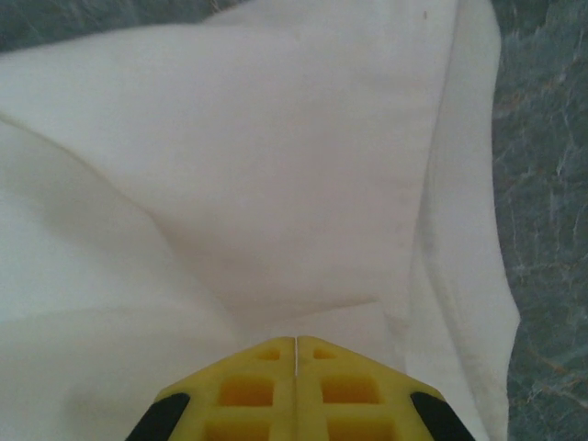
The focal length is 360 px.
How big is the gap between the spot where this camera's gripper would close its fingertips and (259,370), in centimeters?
2.3

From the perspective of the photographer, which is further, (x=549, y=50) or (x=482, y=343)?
(x=482, y=343)

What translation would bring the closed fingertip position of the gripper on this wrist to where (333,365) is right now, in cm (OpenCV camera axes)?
(0.7, -0.5, -2.0)

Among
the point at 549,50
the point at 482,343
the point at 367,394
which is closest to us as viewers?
the point at 367,394

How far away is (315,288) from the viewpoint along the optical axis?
15.9cm

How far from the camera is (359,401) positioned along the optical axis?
7.3 cm

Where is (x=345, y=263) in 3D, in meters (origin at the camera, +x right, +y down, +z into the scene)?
(0.021, 0.020, 0.156)

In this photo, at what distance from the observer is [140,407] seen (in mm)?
160

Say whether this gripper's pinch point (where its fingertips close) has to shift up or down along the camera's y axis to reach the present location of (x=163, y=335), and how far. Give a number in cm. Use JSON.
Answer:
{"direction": "down", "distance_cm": 1.9}

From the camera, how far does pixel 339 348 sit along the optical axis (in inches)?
3.23

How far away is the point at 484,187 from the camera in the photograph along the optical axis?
0.483 feet

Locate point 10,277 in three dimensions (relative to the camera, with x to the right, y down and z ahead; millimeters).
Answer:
(-126, 26, 156)

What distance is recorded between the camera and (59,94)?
5.75 inches

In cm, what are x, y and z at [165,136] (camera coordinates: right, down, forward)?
(-5.5, -3.4, 14.8)

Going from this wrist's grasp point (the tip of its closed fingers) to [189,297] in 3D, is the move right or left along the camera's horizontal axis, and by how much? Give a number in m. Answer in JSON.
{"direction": "left", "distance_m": 0.050}

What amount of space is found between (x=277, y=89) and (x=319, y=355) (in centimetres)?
10.4

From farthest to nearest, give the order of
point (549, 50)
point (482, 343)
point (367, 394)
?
point (482, 343) > point (549, 50) > point (367, 394)

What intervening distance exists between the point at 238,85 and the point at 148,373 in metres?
0.133

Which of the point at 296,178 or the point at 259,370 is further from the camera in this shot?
the point at 296,178

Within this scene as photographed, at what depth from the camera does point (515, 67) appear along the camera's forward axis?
0.452 feet

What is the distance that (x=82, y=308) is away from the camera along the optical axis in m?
0.162

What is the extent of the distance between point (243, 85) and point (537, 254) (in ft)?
0.467

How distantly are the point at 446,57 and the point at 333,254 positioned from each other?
0.090 metres

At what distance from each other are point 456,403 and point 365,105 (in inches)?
5.62

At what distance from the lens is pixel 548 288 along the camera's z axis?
0.155 meters

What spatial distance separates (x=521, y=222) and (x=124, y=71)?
17.5 cm

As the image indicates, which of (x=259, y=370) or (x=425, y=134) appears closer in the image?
(x=259, y=370)
